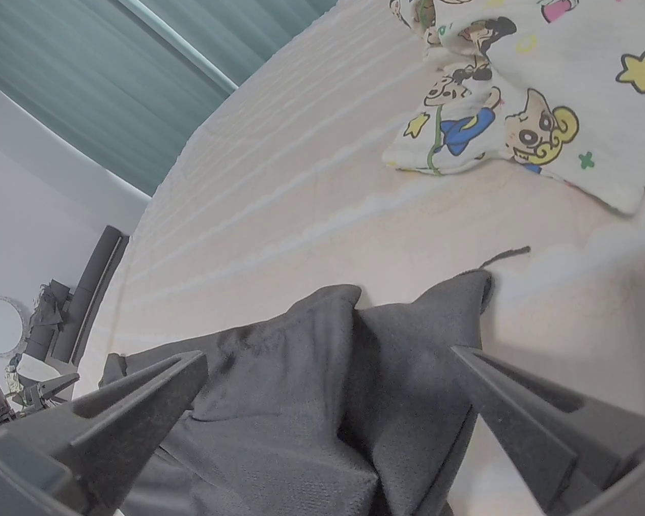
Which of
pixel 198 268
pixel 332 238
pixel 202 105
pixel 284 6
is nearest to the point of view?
pixel 332 238

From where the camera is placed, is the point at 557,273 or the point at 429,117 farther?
the point at 429,117

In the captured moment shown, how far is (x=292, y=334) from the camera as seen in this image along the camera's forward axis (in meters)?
0.152

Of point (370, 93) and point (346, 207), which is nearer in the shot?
point (346, 207)

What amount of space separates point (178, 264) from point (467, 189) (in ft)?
1.369

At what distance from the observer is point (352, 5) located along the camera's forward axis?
21.53 inches

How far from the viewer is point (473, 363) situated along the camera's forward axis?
77 millimetres

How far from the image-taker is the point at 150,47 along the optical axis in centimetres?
106.2

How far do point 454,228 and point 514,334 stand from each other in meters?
0.061

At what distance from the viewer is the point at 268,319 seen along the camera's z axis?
0.196 meters

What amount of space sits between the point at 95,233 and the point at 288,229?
2603 mm

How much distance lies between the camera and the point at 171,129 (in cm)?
159.9

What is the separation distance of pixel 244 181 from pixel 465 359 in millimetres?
358

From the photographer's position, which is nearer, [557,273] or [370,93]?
[557,273]

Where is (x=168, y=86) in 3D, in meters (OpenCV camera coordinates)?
(-0.992, -1.059, 1.306)

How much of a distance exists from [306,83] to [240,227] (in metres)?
0.303

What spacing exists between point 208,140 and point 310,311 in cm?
86.6

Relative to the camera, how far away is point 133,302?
51.2cm

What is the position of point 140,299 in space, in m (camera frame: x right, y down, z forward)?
(-0.372, 0.093, 0.478)

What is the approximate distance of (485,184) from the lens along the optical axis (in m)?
0.128

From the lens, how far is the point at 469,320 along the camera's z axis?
0.330 feet

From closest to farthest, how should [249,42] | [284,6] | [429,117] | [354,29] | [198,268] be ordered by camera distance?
[429,117] → [198,268] → [354,29] → [284,6] → [249,42]

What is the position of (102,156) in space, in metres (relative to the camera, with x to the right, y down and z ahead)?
(-1.929, -0.824, 1.764)
